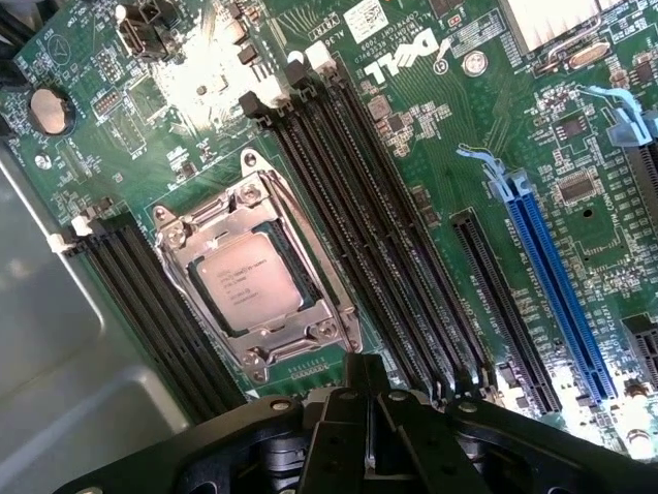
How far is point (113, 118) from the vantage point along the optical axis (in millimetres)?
185

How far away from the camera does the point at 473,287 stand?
164 millimetres

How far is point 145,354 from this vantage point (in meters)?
0.227

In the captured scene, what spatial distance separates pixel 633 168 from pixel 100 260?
233mm

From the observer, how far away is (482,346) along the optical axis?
0.557 ft

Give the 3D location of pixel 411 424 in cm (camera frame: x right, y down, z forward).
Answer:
(1.9, 4.1, 9.2)

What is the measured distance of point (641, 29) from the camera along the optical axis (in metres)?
0.125

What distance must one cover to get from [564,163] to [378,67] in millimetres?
74

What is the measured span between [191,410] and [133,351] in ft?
0.152

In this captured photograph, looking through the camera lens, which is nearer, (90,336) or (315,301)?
(315,301)

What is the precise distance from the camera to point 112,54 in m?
0.175

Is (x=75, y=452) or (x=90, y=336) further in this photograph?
(x=90, y=336)

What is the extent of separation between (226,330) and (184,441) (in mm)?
112

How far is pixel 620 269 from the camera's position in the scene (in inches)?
5.80

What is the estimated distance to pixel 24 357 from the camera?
0.584 ft

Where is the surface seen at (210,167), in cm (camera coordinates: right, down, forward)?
(-5.2, -3.5, 17.9)

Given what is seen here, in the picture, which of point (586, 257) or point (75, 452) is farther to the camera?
point (75, 452)

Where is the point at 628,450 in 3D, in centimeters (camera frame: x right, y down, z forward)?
(12.5, 8.5, 16.7)

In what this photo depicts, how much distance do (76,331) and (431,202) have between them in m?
0.183

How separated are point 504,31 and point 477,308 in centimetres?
10.2

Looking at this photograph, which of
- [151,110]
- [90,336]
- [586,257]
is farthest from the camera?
[90,336]

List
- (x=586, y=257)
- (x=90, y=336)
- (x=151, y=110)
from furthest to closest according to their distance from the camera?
(x=90, y=336) > (x=151, y=110) > (x=586, y=257)

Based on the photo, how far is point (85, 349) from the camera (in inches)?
7.98
